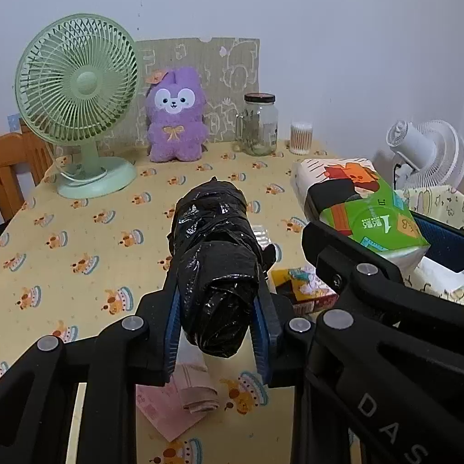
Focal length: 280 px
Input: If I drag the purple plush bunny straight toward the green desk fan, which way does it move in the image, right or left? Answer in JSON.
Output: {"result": "left"}
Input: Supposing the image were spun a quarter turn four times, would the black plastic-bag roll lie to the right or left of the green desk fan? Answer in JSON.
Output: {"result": "right"}
